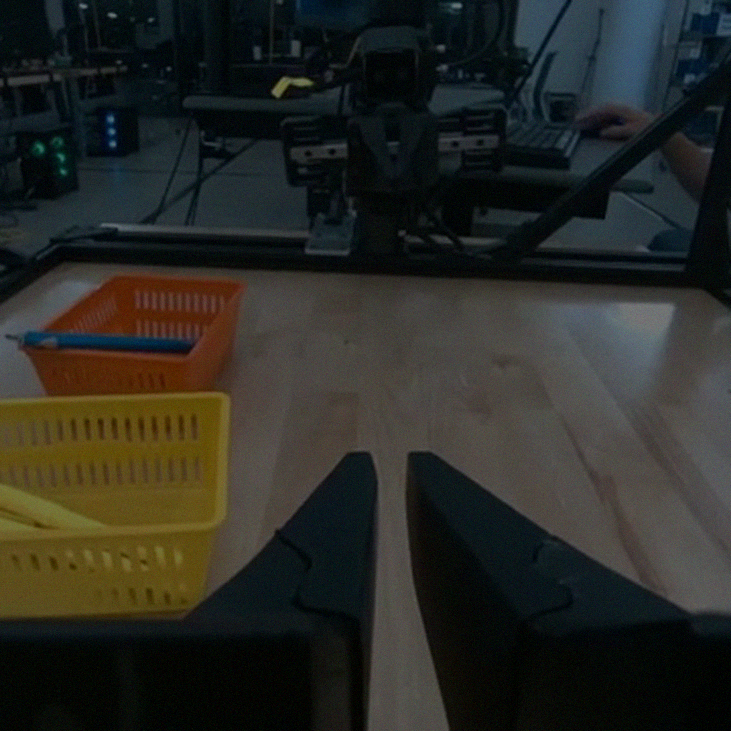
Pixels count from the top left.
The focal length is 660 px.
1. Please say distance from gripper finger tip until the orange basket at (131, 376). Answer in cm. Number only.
32.8
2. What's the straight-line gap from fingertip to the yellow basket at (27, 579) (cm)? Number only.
21.8
